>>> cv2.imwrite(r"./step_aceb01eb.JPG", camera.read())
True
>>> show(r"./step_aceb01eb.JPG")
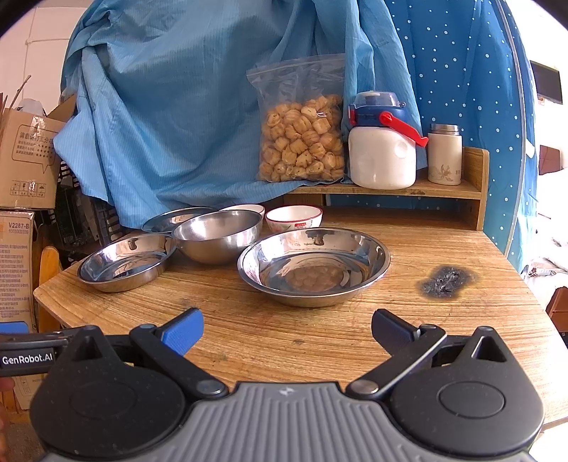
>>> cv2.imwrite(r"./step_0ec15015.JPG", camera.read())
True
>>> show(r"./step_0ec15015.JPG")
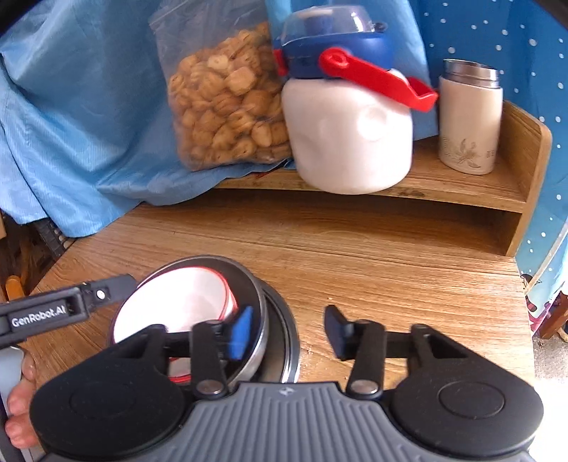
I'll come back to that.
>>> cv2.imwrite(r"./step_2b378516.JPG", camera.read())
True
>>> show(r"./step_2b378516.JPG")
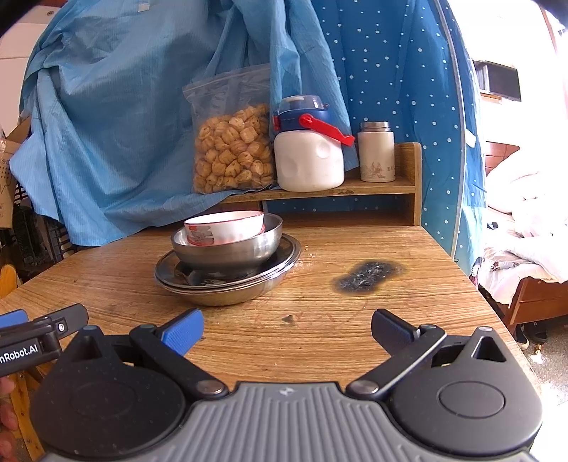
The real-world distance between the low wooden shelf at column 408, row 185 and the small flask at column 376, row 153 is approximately 7.7cm.
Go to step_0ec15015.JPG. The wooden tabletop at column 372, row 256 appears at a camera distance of 24.7cm.
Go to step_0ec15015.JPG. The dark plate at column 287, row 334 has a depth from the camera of 17.0cm.
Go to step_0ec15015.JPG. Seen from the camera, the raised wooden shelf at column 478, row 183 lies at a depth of 19.2cm.
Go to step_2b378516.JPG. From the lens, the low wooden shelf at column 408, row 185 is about 38.9cm away.
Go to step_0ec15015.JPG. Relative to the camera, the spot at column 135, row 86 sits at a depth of 30.1cm.
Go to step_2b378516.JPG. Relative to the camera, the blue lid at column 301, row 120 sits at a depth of 35.2cm.
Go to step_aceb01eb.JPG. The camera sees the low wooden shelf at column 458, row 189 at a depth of 36.6cm.
